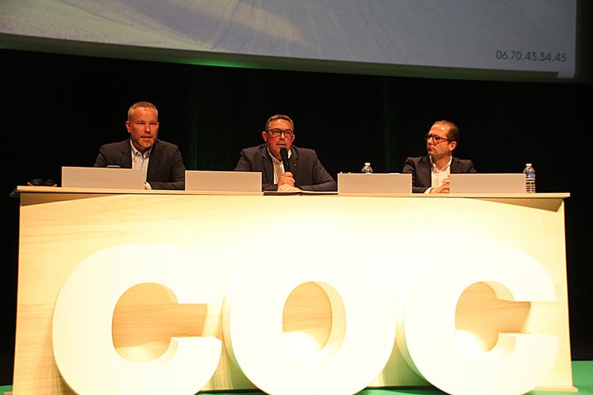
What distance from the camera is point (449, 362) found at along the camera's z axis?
2410 mm

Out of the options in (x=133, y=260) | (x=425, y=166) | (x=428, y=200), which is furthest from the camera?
(x=425, y=166)

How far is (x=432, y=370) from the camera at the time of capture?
2385 millimetres

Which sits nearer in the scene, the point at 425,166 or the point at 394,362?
the point at 394,362

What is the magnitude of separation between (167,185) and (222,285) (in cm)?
125

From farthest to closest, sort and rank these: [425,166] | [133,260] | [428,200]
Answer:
[425,166] > [428,200] > [133,260]

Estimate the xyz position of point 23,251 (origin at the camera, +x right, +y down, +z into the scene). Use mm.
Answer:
(-992, 195, 2309)

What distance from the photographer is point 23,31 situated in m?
3.65

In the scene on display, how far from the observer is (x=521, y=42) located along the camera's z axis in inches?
172

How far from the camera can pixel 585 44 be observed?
4.55 metres

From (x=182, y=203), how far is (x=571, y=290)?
3694 mm

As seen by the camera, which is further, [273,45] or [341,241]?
[273,45]

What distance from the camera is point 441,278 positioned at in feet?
8.05

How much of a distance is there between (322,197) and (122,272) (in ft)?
2.80

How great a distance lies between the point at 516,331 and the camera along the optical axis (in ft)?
8.80

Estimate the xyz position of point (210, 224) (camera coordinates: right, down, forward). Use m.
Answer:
(-0.34, 0.11, 2.51)

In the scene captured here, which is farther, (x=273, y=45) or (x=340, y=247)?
(x=273, y=45)

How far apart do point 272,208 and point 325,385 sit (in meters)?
0.72

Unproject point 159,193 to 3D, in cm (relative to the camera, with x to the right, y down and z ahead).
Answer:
(-53, -2, 248)

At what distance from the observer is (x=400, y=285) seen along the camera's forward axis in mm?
2619

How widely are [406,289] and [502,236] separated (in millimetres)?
559

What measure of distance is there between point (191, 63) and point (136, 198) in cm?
197

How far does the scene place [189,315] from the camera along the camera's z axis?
2461mm
